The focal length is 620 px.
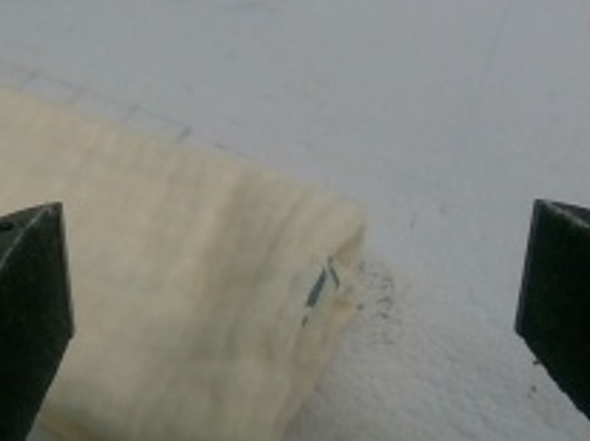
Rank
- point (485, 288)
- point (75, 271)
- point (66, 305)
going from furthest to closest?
1. point (485, 288)
2. point (75, 271)
3. point (66, 305)

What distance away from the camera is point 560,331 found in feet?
0.314

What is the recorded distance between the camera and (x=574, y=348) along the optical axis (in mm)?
92

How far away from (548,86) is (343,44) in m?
0.068

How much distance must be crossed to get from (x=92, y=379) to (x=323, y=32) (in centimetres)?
15.3

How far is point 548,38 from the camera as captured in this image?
22.8cm

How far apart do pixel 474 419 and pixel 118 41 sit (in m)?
0.161

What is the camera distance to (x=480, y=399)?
0.459ft

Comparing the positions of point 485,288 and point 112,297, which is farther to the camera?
point 485,288

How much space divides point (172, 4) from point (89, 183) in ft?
0.350

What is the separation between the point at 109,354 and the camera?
0.379ft

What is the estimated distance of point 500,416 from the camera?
138 millimetres

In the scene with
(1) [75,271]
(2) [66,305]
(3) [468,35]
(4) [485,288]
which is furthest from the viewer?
(3) [468,35]

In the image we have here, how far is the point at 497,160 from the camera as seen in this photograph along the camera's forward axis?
0.614 ft

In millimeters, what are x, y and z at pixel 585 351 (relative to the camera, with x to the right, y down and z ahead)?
(40, 18, 90)

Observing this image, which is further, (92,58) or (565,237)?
(92,58)

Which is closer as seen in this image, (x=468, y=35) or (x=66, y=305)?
(x=66, y=305)

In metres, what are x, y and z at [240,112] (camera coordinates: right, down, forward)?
(-0.017, -0.034, 0.191)

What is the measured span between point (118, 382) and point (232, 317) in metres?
0.024

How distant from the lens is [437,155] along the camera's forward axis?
186 millimetres

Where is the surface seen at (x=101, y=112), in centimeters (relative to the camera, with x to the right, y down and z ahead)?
(-6.0, -3.4, 18.6)

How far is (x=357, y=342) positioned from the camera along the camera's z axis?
0.479 ft

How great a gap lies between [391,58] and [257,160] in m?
0.067
